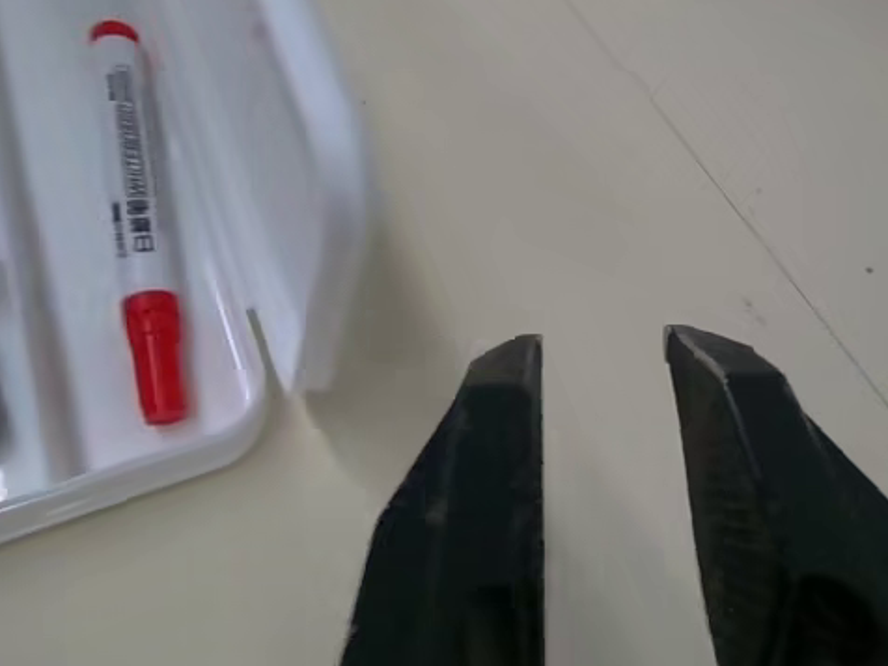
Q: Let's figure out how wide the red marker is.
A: Roughly 11mm.
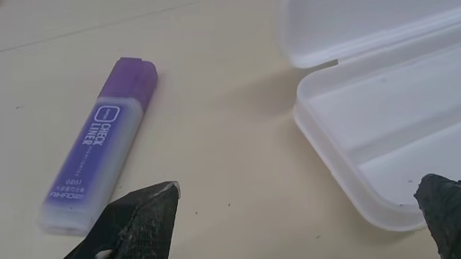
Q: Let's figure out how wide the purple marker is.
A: Roughly 25mm.
